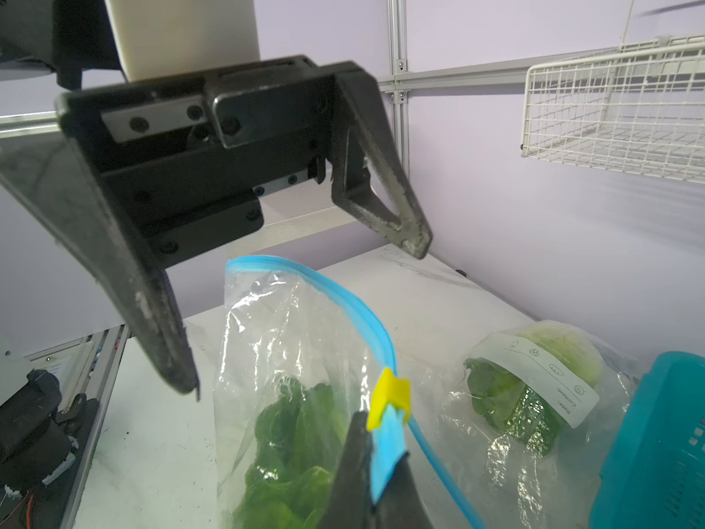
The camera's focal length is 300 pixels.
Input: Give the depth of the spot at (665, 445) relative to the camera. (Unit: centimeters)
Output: 32.4
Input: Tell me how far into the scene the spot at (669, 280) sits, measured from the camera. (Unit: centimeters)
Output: 35.9
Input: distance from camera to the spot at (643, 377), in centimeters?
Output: 29.8
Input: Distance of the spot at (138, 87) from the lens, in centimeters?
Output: 10.7
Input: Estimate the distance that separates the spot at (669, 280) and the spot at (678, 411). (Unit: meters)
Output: 0.149
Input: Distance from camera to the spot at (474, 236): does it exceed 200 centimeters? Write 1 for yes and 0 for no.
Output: 0
